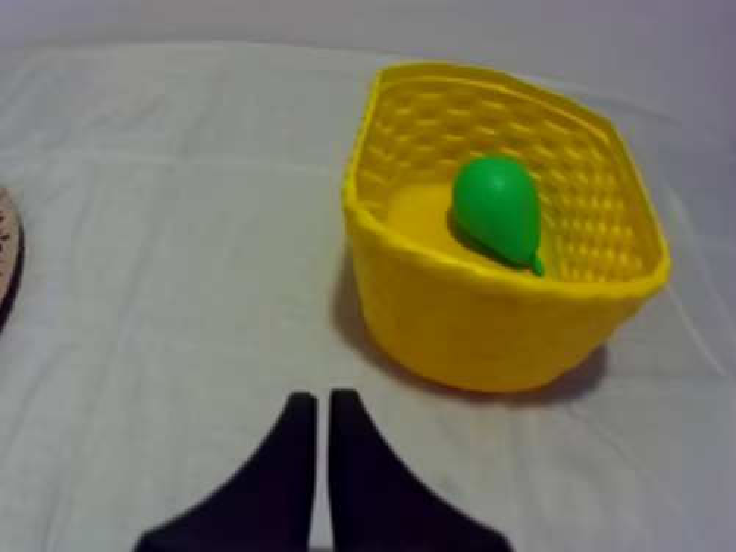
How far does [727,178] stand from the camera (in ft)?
1.951

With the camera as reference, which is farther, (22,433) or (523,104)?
(523,104)

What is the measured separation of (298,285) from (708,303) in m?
0.338

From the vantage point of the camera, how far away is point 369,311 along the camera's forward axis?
309 mm

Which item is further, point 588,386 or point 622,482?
point 588,386

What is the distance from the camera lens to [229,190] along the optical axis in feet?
1.346

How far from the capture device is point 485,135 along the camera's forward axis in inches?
16.57

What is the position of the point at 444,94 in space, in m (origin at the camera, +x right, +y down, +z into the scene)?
(0.056, -0.131, 0.398)

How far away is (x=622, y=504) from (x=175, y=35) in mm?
620

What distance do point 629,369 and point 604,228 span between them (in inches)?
3.81

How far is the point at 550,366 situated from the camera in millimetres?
295

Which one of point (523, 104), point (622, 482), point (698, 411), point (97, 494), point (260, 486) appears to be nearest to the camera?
point (260, 486)

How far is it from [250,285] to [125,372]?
0.097 meters

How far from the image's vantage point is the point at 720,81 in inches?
24.79

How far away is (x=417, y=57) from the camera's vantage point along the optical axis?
625 millimetres

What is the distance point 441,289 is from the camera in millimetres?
254

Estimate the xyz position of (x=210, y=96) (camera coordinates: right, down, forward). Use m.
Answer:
(-0.146, -0.169, 0.501)

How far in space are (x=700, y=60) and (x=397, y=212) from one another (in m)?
0.513

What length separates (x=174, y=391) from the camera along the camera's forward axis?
0.942 feet

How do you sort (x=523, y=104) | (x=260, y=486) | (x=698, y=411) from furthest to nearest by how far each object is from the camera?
(x=523, y=104) → (x=698, y=411) → (x=260, y=486)

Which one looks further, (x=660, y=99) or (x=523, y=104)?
(x=660, y=99)

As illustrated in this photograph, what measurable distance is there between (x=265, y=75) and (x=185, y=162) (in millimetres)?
167

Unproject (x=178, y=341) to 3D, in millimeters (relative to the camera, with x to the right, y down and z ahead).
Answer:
(-107, 37, 310)
